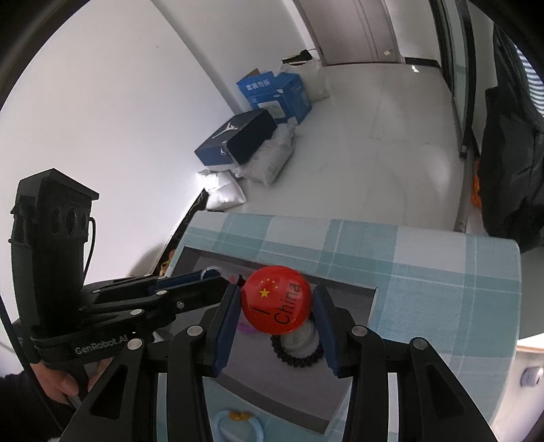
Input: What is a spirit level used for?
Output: A spirit level is used to check whether a surface is perfectly horizontal or vertical.
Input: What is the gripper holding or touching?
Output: A round red object
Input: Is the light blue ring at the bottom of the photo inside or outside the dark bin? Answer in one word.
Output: Outside
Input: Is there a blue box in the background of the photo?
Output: Yes, there is a blue box in the background.
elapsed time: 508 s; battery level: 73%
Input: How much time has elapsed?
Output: The elapsed time is 508 seconds.
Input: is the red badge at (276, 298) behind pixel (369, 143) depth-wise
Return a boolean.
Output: false
